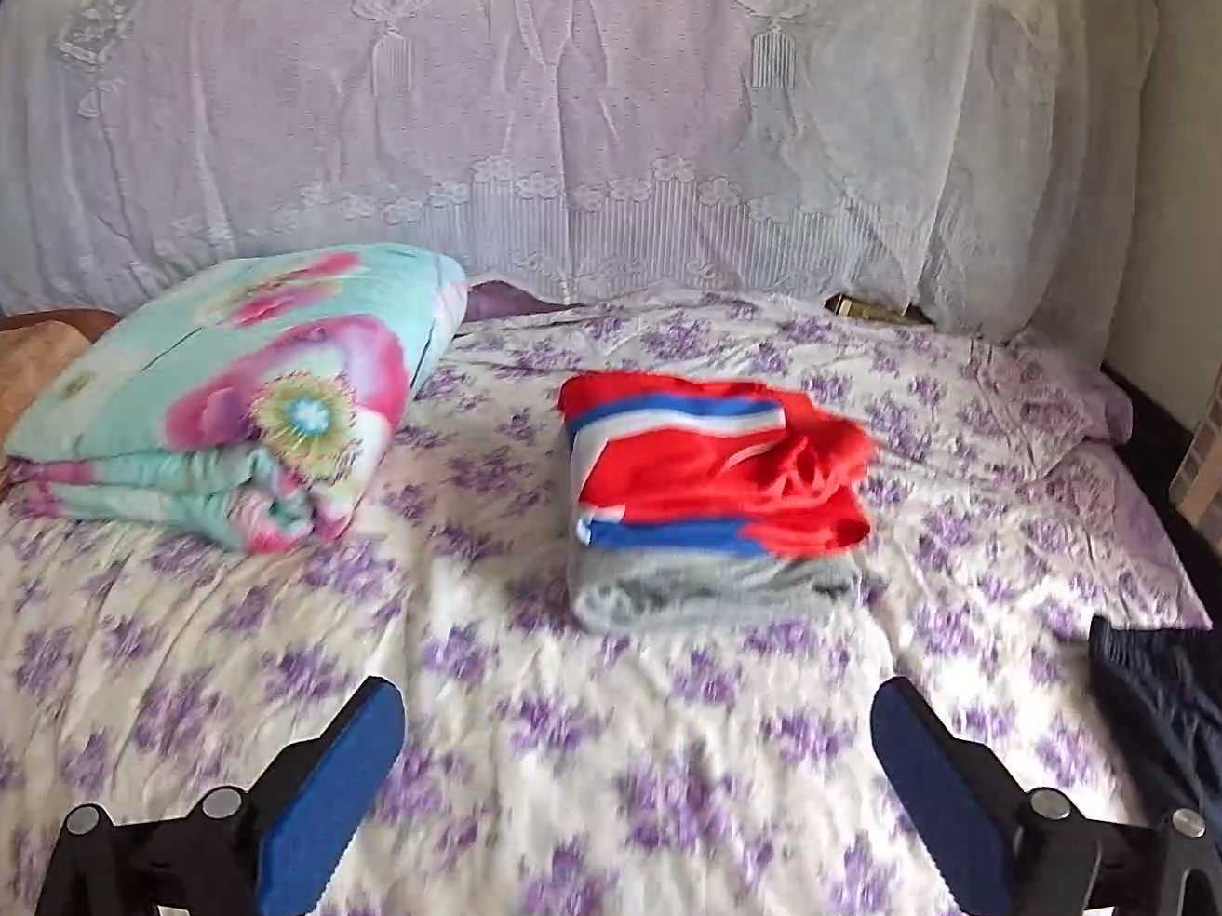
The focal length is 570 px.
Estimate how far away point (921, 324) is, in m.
0.68
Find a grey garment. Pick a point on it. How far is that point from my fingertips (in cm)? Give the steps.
Where the fingertips would meet: at (634, 674), depth ≈ 13.1 cm
Grey garment: at (637, 588), depth ≈ 38.9 cm
Ahead = object depth - fingertip depth = 38.9 - 13.1 = 25.8 cm
Right of the fingertips ≈ 0.2 cm
Down from the fingertips ≈ 0.8 cm
Distance = √(ahead² + right² + down²) = √(25.8² + 0.2² + 0.8²) = 25.8 cm
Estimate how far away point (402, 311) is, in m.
0.50
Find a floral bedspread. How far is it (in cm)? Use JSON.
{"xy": [637, 878], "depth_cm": 25.7}
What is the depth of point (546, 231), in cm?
64.1
